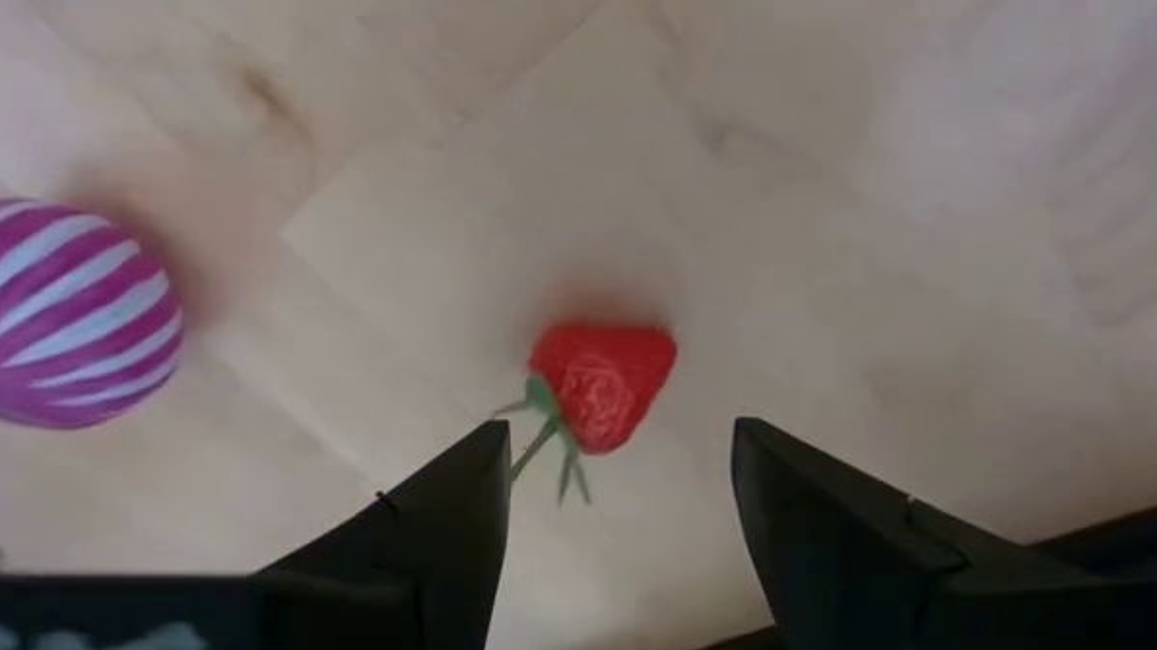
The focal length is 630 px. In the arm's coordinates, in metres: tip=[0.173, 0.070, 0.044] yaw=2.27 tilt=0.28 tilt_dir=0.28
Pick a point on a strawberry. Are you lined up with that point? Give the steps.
Strawberry: pixel (602, 387)
Going straight down, the gripper lands at: (628, 286)
Offset right in the image: about -0.005 m
Offset up in the image: about -0.012 m
Image right, in the arm's axes = (cos(yaw), sin(yaw)) = (cos(2.27), sin(2.27)) = (-0.644, 0.765)
Image up, in the arm's axes = (-sin(yaw), cos(yaw)) = (-0.765, -0.644)
Move = offset right * image right + offset up * image up = -0.005 * (-0.644, 0.765) + (-0.012) * (-0.765, -0.644) = (0.012, 0.004) m
Goal = tip + move = (0.173, 0.070) + (0.012, 0.004) = (0.185, 0.074) m
Distance to move = sqrt(0.012^2 + 0.004^2) = 0.013 m
Lined up (within 0.02 m)? 0.013 < 0.02, so yes
